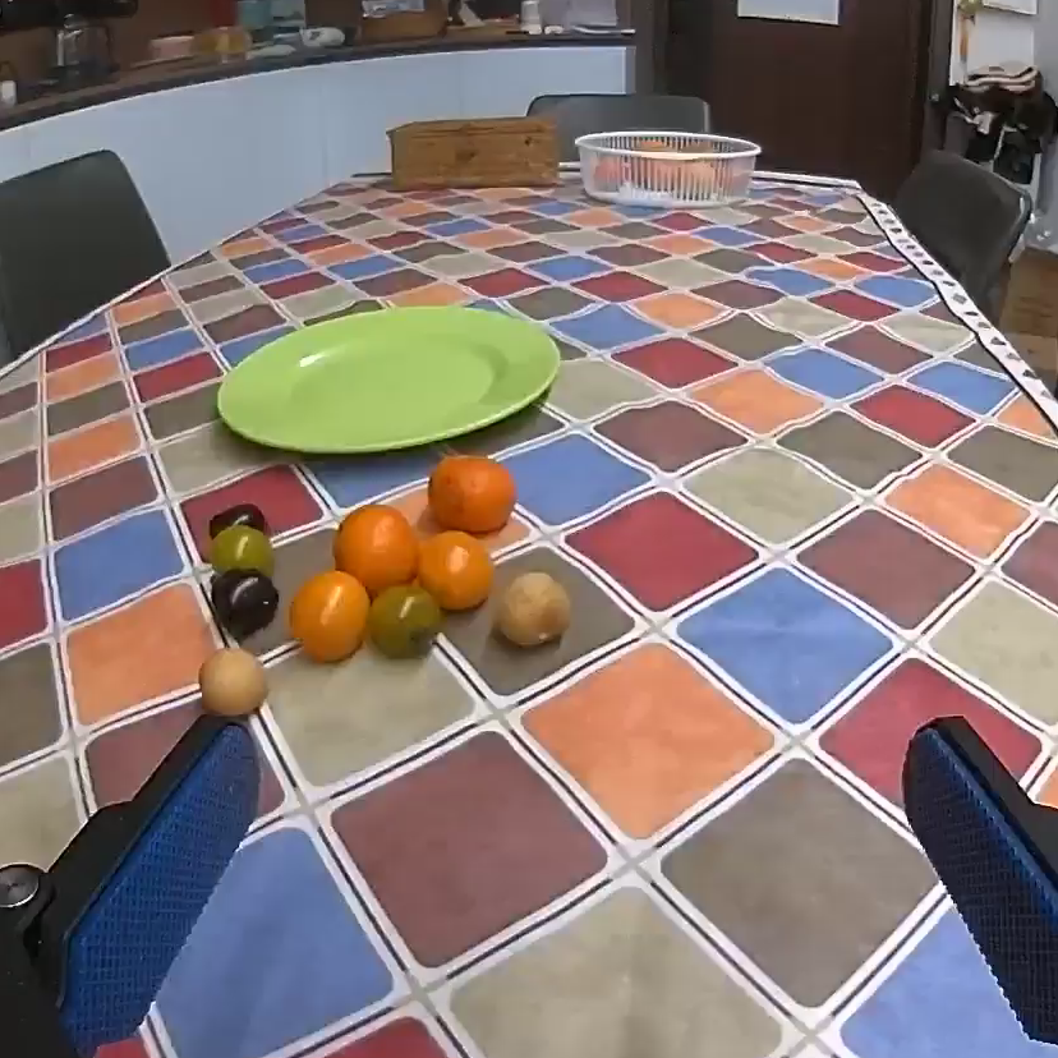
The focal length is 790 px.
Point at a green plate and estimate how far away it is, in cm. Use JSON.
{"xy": [381, 381], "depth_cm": 50.8}
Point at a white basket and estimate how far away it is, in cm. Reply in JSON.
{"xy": [630, 168], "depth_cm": 97.3}
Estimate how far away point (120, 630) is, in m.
0.303
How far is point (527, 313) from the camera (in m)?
0.627
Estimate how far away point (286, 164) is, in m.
1.875
